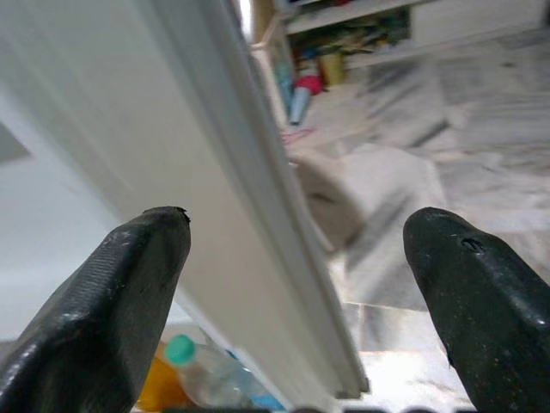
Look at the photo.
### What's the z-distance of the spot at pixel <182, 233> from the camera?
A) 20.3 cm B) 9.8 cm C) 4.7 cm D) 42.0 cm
B

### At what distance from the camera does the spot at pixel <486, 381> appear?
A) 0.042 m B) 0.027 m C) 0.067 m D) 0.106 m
C

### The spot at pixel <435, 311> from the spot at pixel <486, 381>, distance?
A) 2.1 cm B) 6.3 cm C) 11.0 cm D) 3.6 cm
A

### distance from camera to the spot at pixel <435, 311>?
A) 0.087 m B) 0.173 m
A

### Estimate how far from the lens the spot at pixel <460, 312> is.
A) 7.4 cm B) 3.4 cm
A

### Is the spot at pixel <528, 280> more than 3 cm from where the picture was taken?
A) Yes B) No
A

